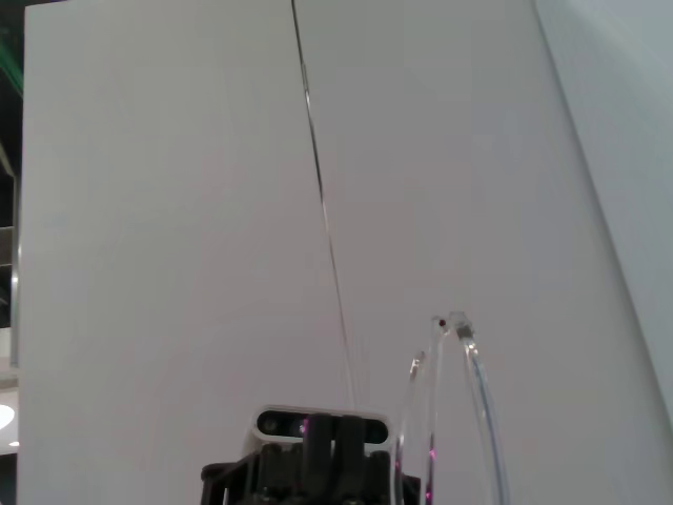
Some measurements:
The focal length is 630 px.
Q: What's the length of the vector from the point at (570, 86) to the point at (455, 316) (inches)? Round it.
A: 14
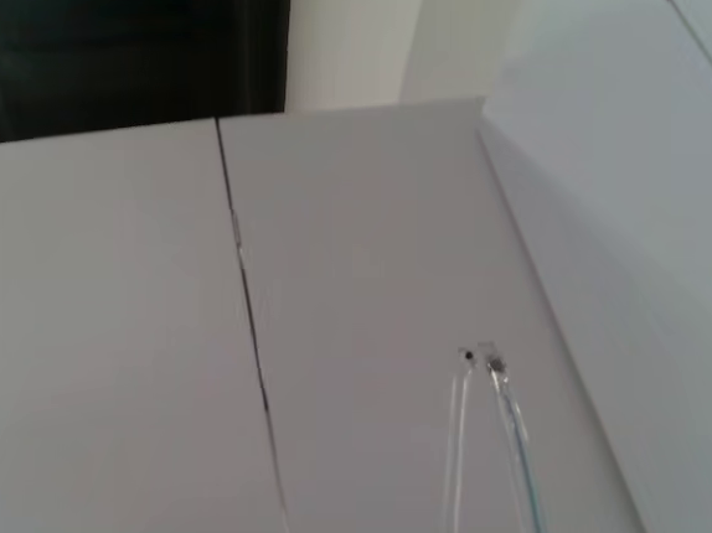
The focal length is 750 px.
Q: What's the length of the vector from the point at (644, 284) to the point at (600, 314) (inches)? Round it.
A: 4
